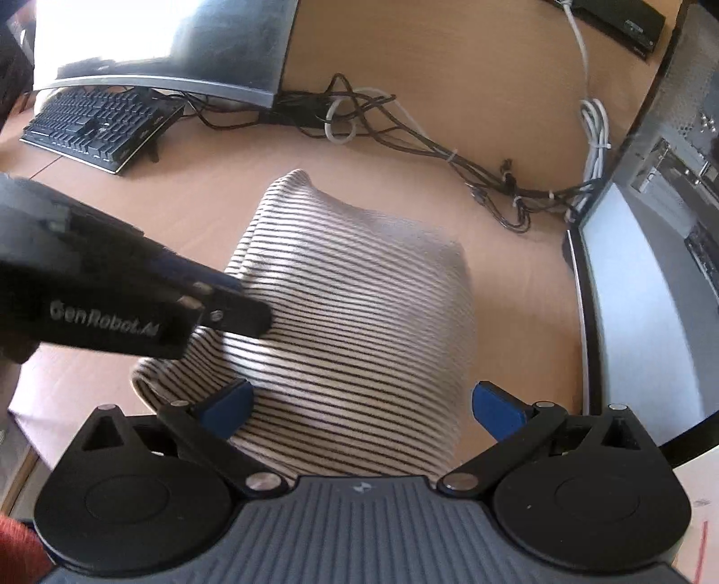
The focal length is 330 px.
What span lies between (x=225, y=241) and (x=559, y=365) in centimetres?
31.3

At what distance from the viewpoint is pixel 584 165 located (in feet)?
1.193

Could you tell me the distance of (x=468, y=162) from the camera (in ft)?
1.372

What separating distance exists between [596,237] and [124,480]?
16.79 inches

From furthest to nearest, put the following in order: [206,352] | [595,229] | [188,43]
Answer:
1. [595,229]
2. [188,43]
3. [206,352]

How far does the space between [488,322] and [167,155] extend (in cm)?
41.0

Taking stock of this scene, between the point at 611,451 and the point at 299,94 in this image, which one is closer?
the point at 611,451

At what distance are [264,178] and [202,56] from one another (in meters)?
0.161

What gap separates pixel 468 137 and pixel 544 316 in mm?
270

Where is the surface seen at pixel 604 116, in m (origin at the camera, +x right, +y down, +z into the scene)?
(0.302, -0.231, 0.281)

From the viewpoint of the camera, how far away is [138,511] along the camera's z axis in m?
0.041

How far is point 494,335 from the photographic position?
10.37 inches

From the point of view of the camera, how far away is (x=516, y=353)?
0.841 ft

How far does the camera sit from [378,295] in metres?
0.158

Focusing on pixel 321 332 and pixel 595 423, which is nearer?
pixel 595 423

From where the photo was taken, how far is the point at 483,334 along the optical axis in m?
0.263

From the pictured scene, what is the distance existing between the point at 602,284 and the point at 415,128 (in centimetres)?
31.2

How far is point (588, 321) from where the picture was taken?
0.840 ft

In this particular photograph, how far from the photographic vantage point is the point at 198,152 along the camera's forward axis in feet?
1.148

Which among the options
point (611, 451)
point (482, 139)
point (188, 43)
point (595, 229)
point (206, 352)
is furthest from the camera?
point (482, 139)

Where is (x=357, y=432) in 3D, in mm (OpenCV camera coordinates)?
(-1, 47, 115)

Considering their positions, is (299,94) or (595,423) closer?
(595,423)

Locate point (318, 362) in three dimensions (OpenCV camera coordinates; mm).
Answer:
(-17, 24, 137)
